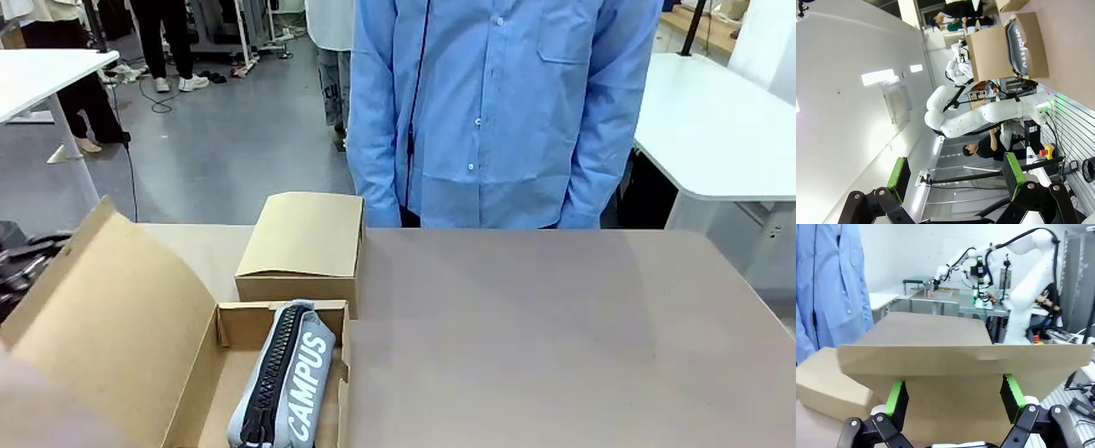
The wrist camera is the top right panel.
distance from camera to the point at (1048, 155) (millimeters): 826
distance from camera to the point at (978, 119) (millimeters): 921
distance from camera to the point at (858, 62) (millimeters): 2150
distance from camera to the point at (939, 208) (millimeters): 3193
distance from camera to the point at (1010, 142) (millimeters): 2844
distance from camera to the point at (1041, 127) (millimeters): 1023
